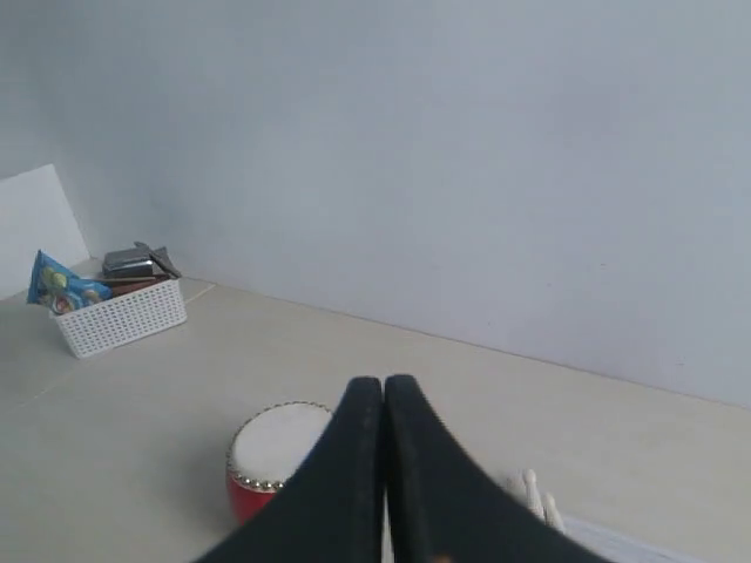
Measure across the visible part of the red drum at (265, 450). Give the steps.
Actual span ≈ 12.2 cm
Edges: (228, 494), (308, 402)
Span in the image = √((308 - 228)² + (494 - 402)²) = 122 px
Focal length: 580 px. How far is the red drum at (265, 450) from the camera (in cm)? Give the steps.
Distance from the camera = focal length · actual span / span in the image = 580 · 12.2 / 122 = 58.0 cm
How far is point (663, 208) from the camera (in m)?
0.635
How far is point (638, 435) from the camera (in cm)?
67.8
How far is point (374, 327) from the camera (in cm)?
97.9
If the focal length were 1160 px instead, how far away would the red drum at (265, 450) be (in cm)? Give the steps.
Distance from the camera = focal length · actual span / span in the image = 1160 · 12.2 / 122 = 116.0 cm
